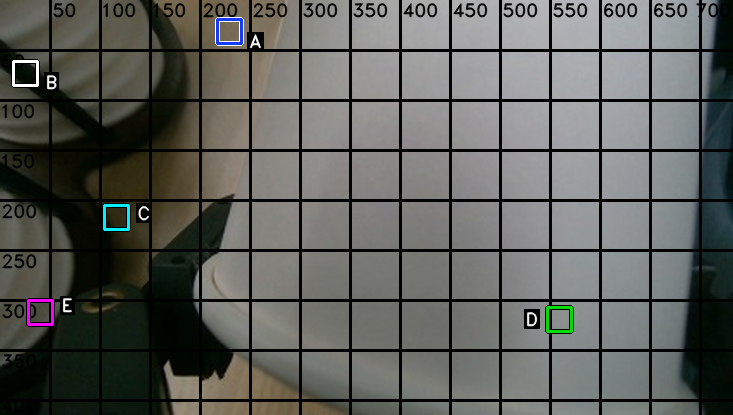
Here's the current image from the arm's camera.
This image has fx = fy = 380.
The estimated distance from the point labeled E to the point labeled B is 3.2 inches.
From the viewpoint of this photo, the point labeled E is 5.2 inches away.
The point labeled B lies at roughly 4.7 inches from the camera.
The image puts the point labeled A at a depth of 8.2 inches.
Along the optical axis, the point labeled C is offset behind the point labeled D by 4.7 inches.
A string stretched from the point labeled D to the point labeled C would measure 7.2 inches.
